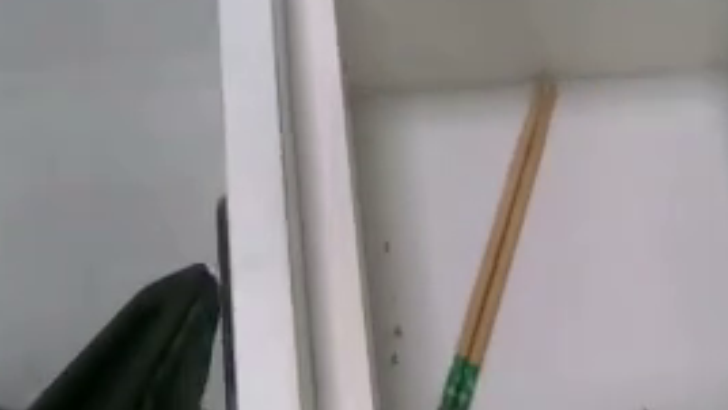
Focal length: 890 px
Operator: Does point (58, 139) appear closer to the camera than point (463, 365) in this picture?
Robot: no
Operator: Would you say point (300, 392) is behind point (55, 180), depth-wise, from the camera's view?
Robot: no
Operator: How far is point (346, 39) from point (463, 365) in millimeters? A rough figure will do.
Robot: ~165 millimetres
